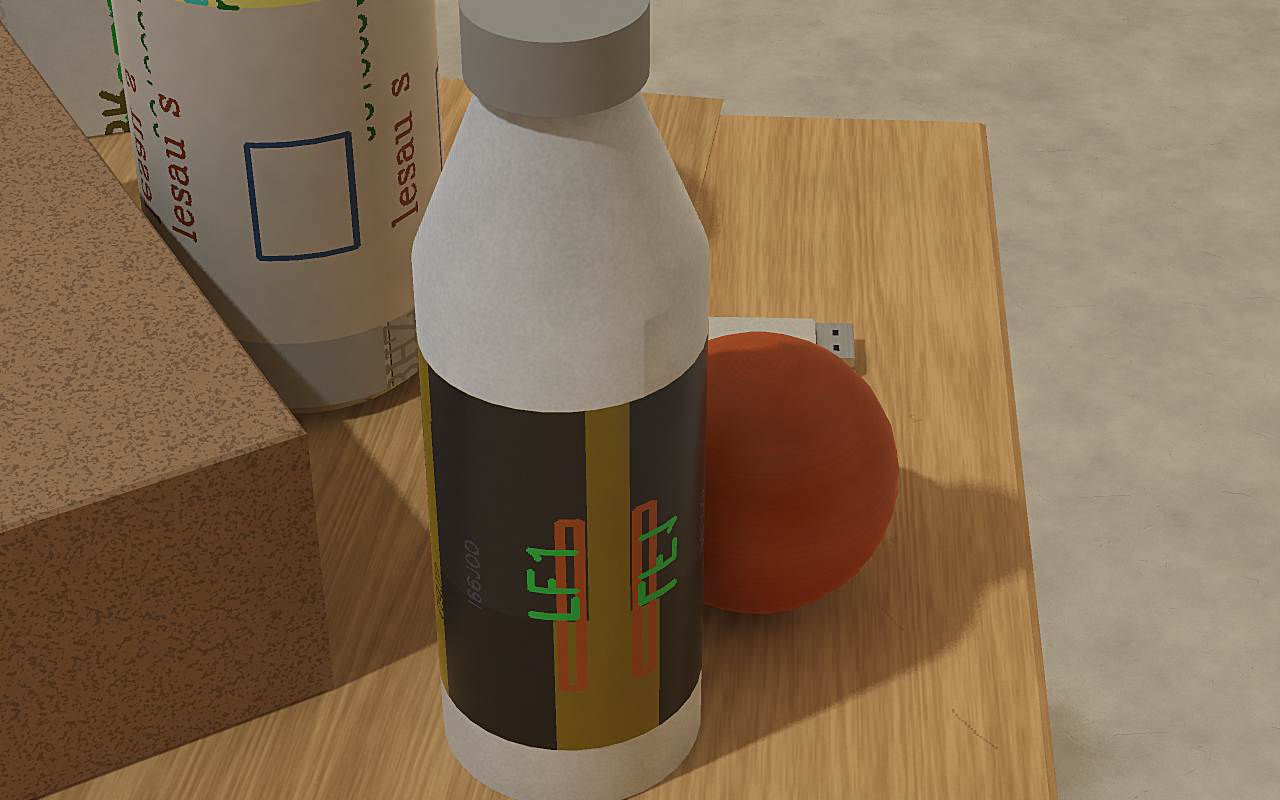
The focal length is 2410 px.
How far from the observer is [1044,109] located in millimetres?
2046

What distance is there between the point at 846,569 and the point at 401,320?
0.411 ft

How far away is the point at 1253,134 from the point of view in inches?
79.22

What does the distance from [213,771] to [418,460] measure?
0.101 m

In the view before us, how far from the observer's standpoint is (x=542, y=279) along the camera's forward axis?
0.384 m

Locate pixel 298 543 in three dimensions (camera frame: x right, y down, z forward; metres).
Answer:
(-0.064, 0.027, 0.451)

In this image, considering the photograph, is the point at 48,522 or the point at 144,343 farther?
the point at 144,343

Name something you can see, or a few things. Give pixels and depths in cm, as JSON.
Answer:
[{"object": "bottle", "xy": [564, 410], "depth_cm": 39.5}]

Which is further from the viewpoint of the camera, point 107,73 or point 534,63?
point 107,73

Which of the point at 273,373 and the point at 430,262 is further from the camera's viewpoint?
the point at 273,373

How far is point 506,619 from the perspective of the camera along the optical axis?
425mm

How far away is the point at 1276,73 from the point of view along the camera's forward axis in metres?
2.095

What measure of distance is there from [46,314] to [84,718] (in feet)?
0.259

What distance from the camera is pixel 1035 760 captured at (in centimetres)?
46.1

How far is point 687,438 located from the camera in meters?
0.414

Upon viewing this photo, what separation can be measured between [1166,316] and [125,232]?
4.594ft

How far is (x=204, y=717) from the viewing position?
18.21 inches

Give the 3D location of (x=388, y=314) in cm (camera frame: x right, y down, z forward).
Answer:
(-5.6, -1.9, 53.5)
